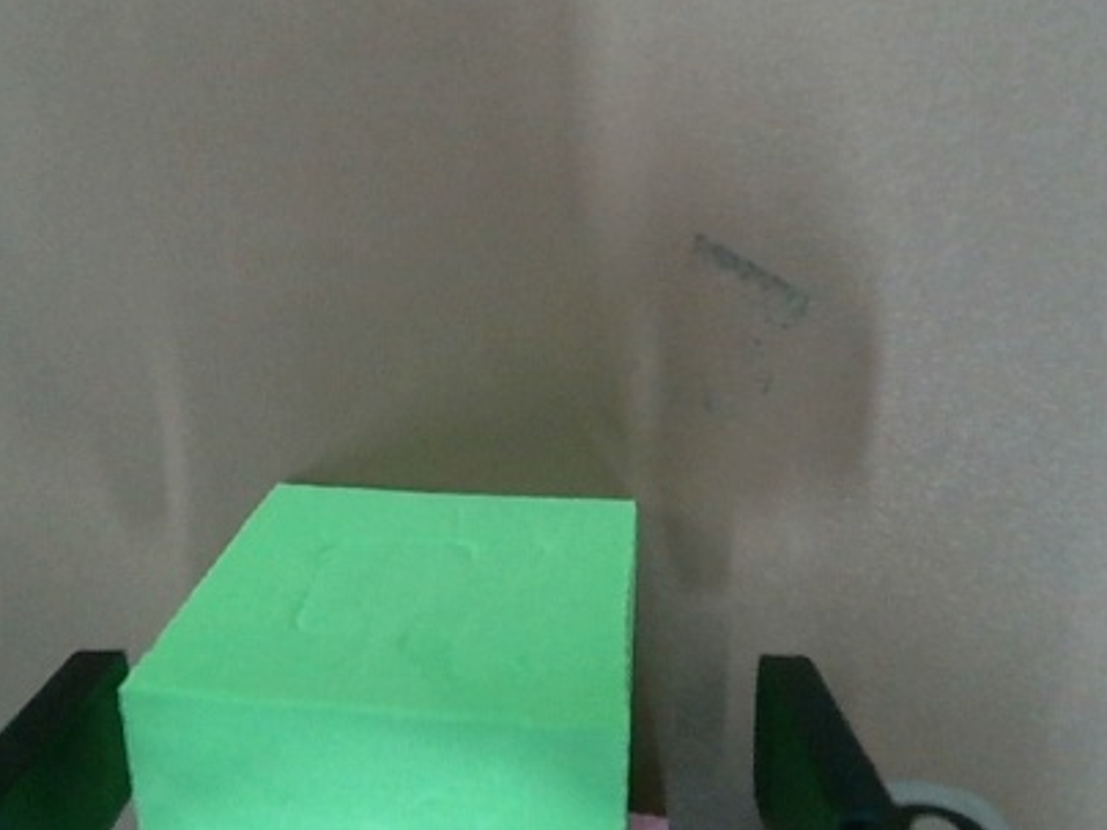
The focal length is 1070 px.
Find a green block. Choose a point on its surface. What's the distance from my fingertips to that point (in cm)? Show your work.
Where the fingertips would meet: pixel (443, 717), depth ~ 16.4 cm
Green block: pixel (376, 721), depth ~ 11.8 cm
Forward = object depth - fingertip depth = 11.8 - 16.4 = -4.6 cm
Right of the fingertips ~ -0.5 cm
Down from the fingertips ~ -1.7 cm
Distance = sqrt(forward**2 + right**2 + down**2) = sqrt((-4.6)**2 + (-0.5)**2 + (-1.7)**2) = 4.9 cm
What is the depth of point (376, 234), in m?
0.167
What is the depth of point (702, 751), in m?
0.183
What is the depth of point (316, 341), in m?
0.173
